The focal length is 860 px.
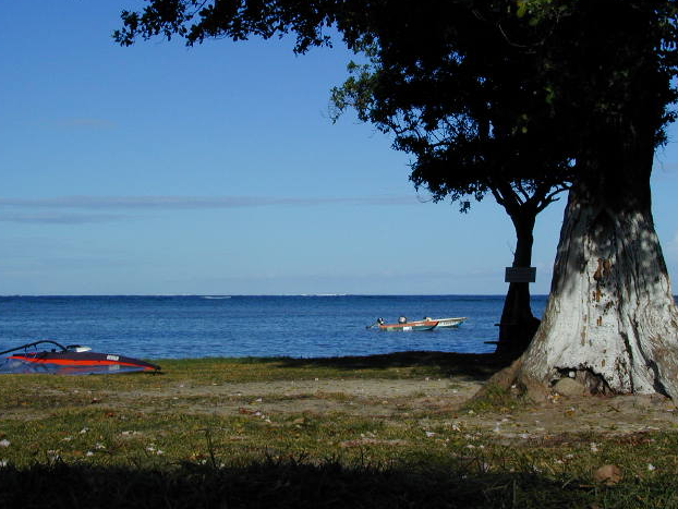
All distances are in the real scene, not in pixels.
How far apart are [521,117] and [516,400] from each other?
4.62 metres

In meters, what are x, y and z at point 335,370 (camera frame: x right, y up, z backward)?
(-0.10, -3.09, -23.04)

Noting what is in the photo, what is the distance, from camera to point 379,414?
1315 cm

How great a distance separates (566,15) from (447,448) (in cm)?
674

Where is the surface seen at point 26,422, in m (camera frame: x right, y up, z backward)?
(-4.42, -2.38, -12.20)

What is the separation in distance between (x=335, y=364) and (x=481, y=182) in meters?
8.41

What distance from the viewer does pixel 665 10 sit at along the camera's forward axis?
491 inches

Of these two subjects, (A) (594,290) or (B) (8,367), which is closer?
(A) (594,290)

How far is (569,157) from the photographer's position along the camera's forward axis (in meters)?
26.6

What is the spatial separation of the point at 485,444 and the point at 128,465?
420 centimetres

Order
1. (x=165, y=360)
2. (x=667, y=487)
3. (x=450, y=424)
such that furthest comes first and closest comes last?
(x=165, y=360), (x=450, y=424), (x=667, y=487)

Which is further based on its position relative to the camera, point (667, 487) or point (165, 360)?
point (165, 360)

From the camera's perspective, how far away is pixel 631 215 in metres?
14.5

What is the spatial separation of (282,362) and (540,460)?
19.3 metres

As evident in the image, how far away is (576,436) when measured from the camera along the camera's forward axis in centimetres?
1040

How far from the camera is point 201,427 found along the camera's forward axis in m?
11.0

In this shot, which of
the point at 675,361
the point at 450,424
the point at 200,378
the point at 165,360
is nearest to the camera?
the point at 450,424

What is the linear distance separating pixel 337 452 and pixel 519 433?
2950mm

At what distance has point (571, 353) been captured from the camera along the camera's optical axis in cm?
1416

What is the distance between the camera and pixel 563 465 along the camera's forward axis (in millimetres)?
7805

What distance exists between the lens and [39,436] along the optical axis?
1047cm

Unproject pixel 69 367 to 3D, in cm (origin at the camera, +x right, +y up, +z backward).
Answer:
(-774, -325, -2470)
